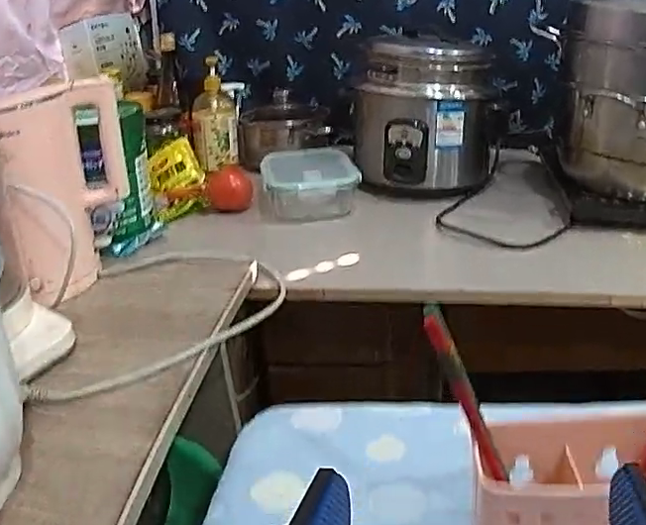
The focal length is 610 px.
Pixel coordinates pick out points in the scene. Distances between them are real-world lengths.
1. How far is the spot at (585,376) away from the spot at (85,197)? A rough figure will do.
841 millimetres
2. What is the depth value of the spot at (248,88)? A rough figure will do.
1313 millimetres
3. Verify: the spot at (85,197) has smaller depth from the camera than the spot at (585,376).
yep
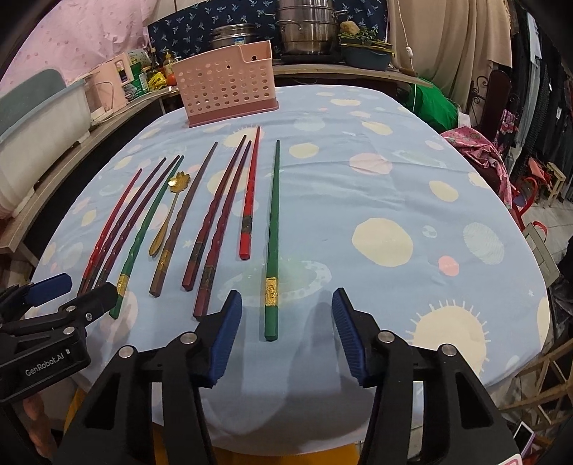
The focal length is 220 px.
4. How far is the green chopstick at (273,235) away from the spot at (433,184)? A rough figure will do.
177 millimetres
5. What is the depth value of the green chopstick at (273,235)? A rough figure will do.
167 millimetres
6. Verify: the spot at (250,333) has smaller depth from the camera than the spot at (385,92).
yep
